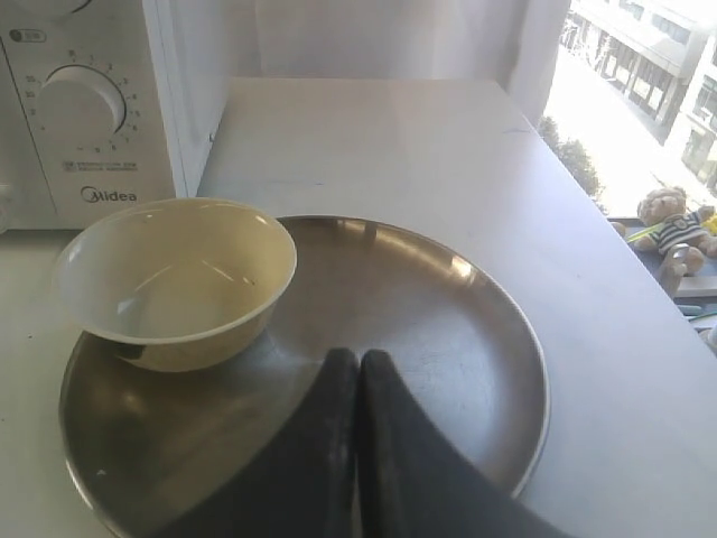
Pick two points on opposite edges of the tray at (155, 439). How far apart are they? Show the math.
Actual size ≈ 24.7 cm
Edges: (60, 394), (537, 340)
Size in the image = √((537 − 60)² + (394 − 340)²) = 480 px
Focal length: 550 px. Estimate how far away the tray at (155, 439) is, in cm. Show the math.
Distance from the camera = focal length × actual size ÷ size in the image = 550 × 24.7 ÷ 480 = 28.3 cm
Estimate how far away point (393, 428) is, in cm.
8.5
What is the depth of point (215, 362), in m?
0.292
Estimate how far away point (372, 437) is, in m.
0.084
